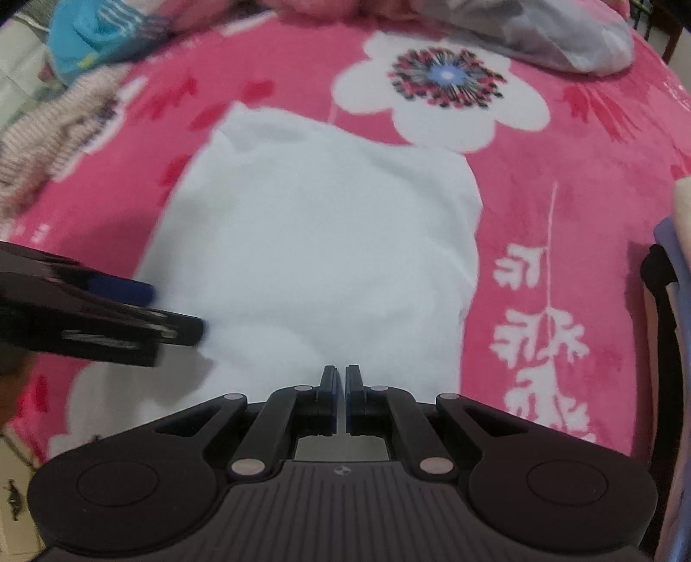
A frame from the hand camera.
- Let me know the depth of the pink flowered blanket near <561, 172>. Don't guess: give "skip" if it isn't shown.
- 231 mm
